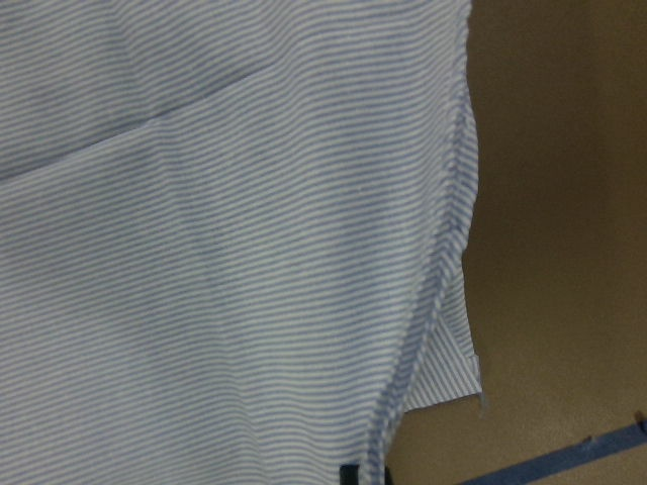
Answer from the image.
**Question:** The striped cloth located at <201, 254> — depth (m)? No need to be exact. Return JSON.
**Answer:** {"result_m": 0.19}

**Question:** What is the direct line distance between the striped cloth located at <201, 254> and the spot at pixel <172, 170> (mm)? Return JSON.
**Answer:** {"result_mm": 35}

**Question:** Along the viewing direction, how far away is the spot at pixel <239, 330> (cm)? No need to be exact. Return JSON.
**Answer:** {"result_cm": 19}

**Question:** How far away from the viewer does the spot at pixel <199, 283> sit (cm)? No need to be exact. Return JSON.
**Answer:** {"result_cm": 19}

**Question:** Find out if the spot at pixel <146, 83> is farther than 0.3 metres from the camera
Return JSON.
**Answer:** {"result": false}

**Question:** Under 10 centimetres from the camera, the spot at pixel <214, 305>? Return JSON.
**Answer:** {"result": false}

